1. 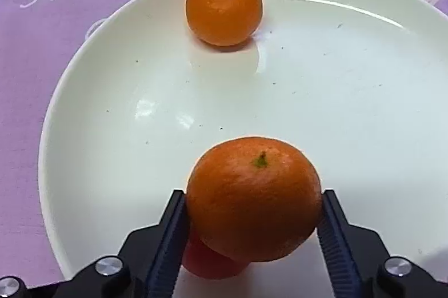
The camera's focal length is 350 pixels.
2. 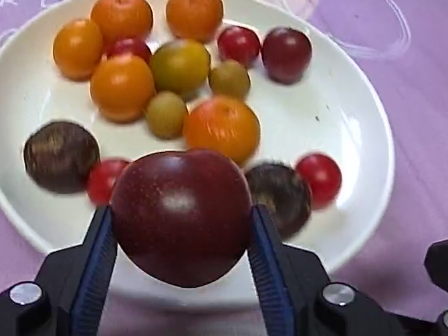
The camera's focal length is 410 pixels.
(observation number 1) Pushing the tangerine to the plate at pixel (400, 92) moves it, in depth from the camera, farther
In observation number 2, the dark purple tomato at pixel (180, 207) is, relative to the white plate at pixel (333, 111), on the left.
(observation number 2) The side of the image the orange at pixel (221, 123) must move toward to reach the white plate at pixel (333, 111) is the right.
